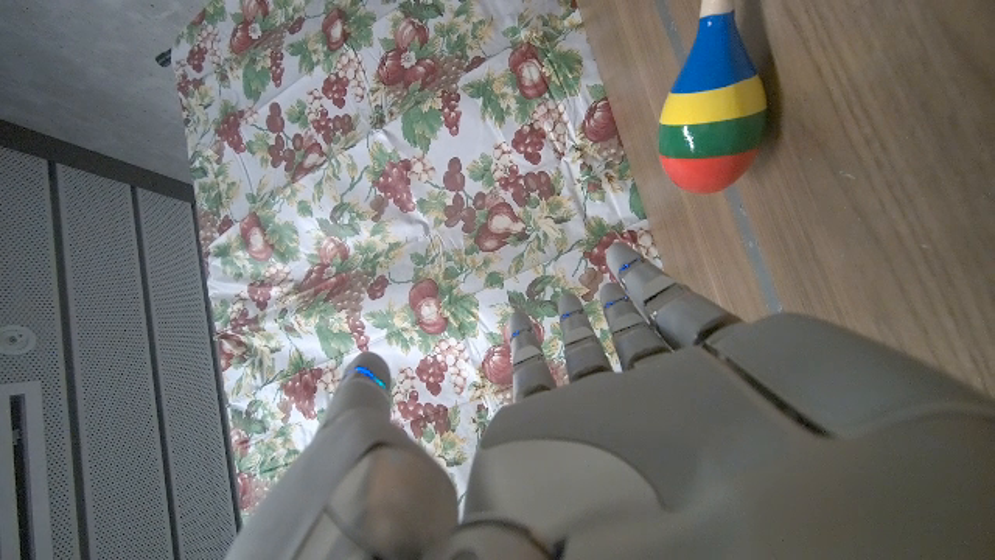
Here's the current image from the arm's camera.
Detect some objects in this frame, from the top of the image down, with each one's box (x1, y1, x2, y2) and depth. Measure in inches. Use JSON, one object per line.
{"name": "floral fruit tablecloth", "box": [173, 0, 656, 512], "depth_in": 25.6}
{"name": "colorful striped maraca", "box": [659, 0, 766, 193], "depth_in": 7.4}

